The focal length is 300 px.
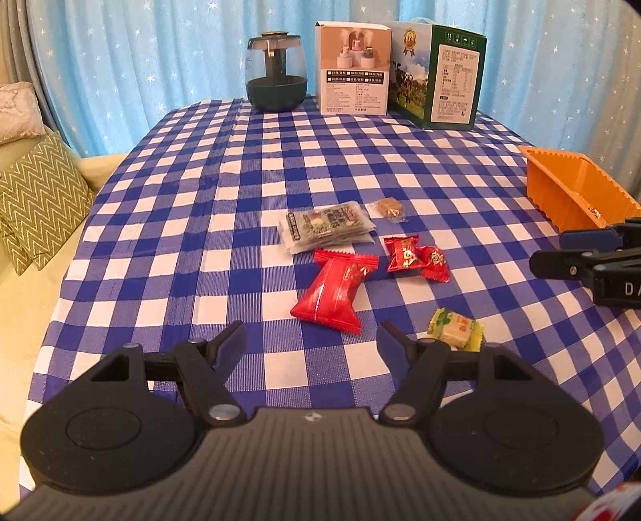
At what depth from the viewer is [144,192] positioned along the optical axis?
0.35m

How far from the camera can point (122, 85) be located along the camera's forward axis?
0.79 metres

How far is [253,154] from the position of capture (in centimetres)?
40.1

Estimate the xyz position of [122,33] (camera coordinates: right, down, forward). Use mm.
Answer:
(-634, -736, 638)

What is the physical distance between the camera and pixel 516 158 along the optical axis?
42.1 cm

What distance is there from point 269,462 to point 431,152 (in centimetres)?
45.8

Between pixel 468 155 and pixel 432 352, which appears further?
pixel 468 155

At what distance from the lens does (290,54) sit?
1.661ft

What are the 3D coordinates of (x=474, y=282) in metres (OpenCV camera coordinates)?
(0.147, 0.026, 0.241)

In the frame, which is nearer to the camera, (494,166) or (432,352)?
(432,352)

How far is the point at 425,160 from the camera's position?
0.40 m

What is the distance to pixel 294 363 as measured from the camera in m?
0.19

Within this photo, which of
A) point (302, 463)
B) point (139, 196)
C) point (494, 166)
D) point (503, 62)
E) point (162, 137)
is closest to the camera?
point (302, 463)

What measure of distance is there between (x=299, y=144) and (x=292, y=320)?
0.30m

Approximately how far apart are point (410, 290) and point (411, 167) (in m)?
0.21

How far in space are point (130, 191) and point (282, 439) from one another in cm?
40.1

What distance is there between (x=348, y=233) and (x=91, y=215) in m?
0.33

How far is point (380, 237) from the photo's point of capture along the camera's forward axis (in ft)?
0.93

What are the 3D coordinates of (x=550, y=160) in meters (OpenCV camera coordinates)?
(0.361, -0.141, 0.329)

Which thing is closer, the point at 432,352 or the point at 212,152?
the point at 432,352

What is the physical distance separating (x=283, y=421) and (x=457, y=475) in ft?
0.12

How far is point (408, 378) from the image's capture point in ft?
0.24

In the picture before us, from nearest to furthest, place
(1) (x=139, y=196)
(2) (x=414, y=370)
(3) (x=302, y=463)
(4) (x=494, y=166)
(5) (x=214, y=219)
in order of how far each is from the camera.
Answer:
(3) (x=302, y=463) → (2) (x=414, y=370) → (5) (x=214, y=219) → (1) (x=139, y=196) → (4) (x=494, y=166)
